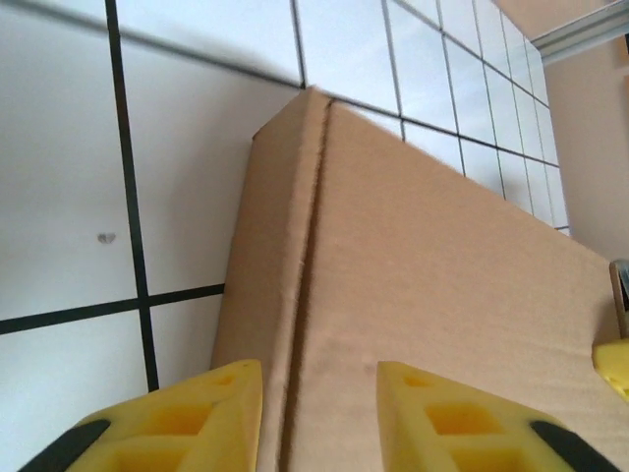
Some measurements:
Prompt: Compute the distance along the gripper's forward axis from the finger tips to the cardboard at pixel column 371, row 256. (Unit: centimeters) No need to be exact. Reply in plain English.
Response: Projected onto the approach axis, the distance from the fingertips to the cardboard at pixel column 371, row 256 comes to 6 centimeters.

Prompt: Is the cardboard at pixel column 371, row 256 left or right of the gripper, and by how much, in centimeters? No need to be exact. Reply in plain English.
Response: The side offset from the fingertips to the cardboard at pixel column 371, row 256 works out to 2 centimeters to the right.

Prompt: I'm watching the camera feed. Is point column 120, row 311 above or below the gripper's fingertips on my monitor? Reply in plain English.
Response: In the photo, point column 120, row 311 is above the gripper's fingertips.

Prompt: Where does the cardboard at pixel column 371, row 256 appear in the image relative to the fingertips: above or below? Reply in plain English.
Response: The cardboard at pixel column 371, row 256 appears above the fingertips in the image.

